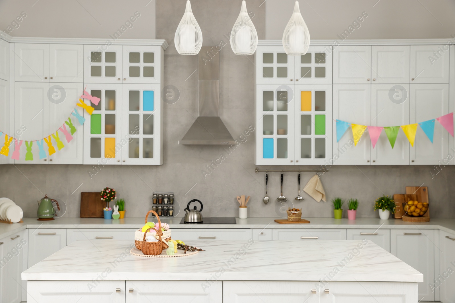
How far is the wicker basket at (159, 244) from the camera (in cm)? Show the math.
Edges: (155, 211), (143, 253)
Actual size ≈ 26.9 cm
Size in pixels = √((155 - 143)² + (253 - 211)²) = 44 px
Focal length ≈ 380 px
Depth = focal length · actual size / size in pixels = 380 · 26.9 / 44 = 232.3 cm
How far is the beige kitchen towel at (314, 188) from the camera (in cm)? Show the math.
Edges: (306, 185), (325, 201)
Actual size ≈ 29.5 cm
Size in pixels = √((325 - 306)² + (201 - 185)²) = 25 px
Depth = focal length · actual size / size in pixels = 380 · 29.5 / 25 = 448.4 cm
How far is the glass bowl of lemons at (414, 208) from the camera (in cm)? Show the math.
Edges: (402, 205), (427, 209)
Actual size ≈ 27.2 cm
Size in pixels = √((427 - 402)² + (209 - 205)²) = 25 px
Depth = focal length · actual size / size in pixels = 380 · 27.2 / 25 = 413.4 cm
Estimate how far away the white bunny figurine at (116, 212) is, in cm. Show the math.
Edges: (115, 205), (115, 219)
Actual size ≈ 15.6 cm
Size in pixels = 219 - 205 = 14 px
Depth = focal length · actual size / size in pixels = 380 · 15.6 / 14 = 423.4 cm
